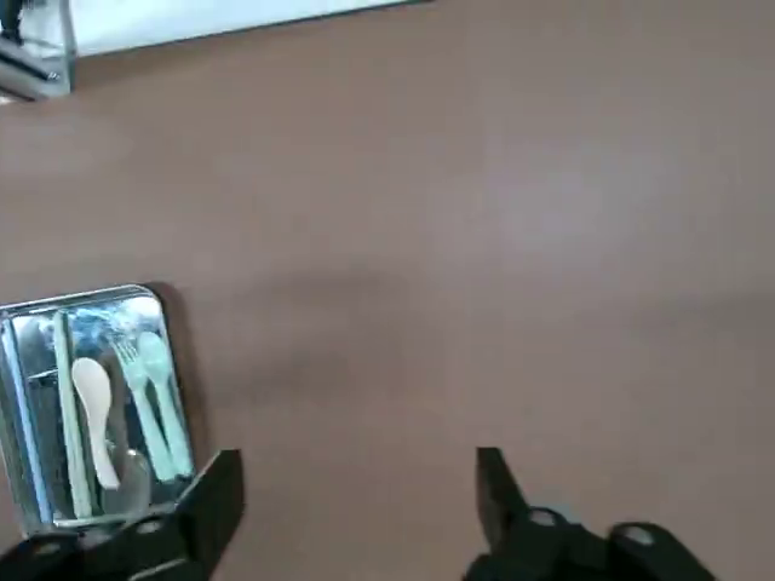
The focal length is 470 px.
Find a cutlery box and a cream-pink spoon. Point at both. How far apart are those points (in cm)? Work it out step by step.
Cutlery box: at (46, 432), depth ≈ 52.3 cm
Cream-pink spoon: at (90, 375), depth ≈ 50.9 cm
Gap across the image ≈ 8.9 cm
Depth gap = 52.3 − 50.9 = 1.4 cm
Straight-line distance = √(gap across the image² + depth gap²) = √(8.9² + 1.4²) = 9.0 cm
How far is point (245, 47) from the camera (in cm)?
47.0
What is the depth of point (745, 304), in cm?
45.9
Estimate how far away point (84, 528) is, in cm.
51.9
